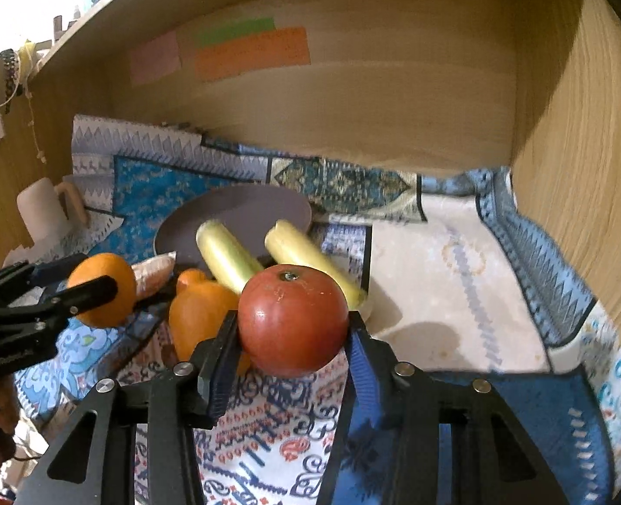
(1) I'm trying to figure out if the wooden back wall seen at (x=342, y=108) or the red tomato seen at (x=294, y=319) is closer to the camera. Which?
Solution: the red tomato
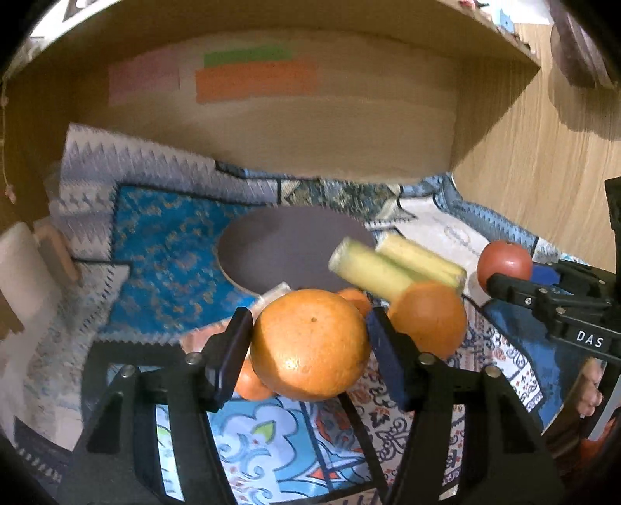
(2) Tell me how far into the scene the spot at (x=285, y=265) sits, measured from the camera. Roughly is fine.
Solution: 11 inches
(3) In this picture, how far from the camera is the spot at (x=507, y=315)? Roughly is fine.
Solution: 7 inches
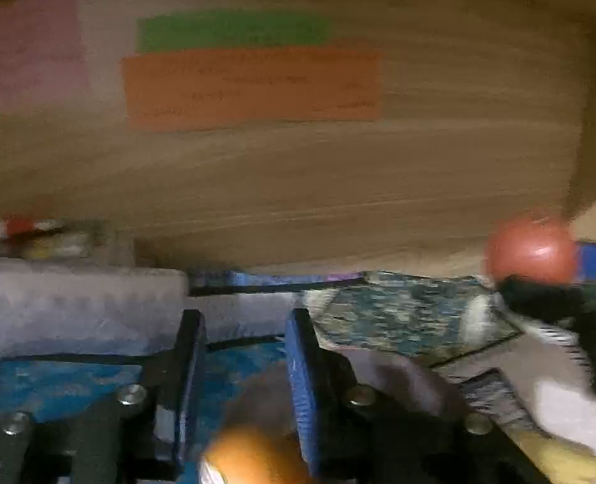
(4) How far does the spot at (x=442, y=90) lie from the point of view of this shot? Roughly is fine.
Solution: 13 inches
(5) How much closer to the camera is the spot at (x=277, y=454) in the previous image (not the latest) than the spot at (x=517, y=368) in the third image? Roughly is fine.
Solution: 8 inches
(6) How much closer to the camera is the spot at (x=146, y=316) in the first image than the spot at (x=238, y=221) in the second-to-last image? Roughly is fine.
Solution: 4 inches
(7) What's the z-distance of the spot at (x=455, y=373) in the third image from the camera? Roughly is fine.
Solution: 13 inches
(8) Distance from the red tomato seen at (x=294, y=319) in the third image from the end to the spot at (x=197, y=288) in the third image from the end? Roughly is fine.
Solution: 4 inches
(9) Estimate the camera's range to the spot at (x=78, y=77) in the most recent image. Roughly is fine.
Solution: 9 inches
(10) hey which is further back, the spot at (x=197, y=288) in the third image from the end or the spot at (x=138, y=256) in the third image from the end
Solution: the spot at (x=138, y=256) in the third image from the end
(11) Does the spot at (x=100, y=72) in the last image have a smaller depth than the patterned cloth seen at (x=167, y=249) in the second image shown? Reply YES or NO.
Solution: YES
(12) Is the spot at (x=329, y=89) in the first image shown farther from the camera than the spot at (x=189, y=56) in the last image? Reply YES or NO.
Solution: YES
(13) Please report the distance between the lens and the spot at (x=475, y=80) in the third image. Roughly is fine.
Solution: 13 inches
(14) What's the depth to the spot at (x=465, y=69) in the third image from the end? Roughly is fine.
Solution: 10 inches
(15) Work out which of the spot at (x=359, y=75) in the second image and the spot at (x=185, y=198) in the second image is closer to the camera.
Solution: the spot at (x=185, y=198) in the second image
